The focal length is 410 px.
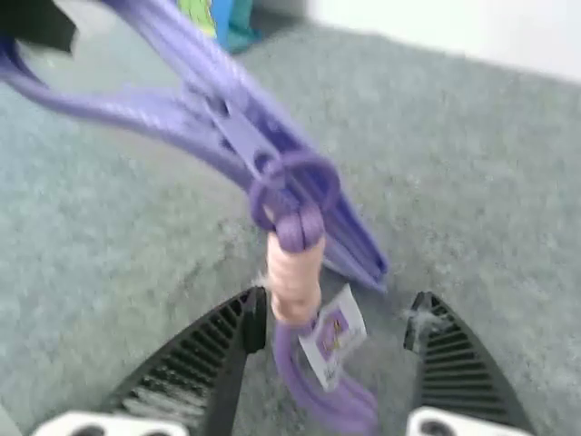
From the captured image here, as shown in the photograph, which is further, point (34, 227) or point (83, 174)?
point (83, 174)

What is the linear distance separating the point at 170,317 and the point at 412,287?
15.5cm

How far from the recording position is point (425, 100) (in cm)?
39.8

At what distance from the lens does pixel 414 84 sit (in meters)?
0.419

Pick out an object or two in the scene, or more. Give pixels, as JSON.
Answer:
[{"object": "small tag", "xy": [331, 331]}, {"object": "pink tassel", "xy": [292, 273]}]

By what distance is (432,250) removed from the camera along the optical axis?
10.91 inches

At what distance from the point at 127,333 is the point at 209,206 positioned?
11.3 cm

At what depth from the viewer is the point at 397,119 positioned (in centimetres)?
38.1

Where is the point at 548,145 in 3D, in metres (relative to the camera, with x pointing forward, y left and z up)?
(0.337, -0.204, 0.060)

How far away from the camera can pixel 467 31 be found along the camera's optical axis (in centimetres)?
43.3

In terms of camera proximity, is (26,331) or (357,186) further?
(357,186)

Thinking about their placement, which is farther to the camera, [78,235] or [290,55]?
[290,55]

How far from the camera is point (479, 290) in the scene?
0.254 meters

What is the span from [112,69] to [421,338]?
20.58 inches

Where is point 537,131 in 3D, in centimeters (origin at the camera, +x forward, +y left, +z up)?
(35.1, -20.3, 7.5)

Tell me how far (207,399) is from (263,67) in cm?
44.1

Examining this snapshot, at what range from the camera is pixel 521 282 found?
0.254 metres

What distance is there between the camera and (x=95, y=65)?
0.516m
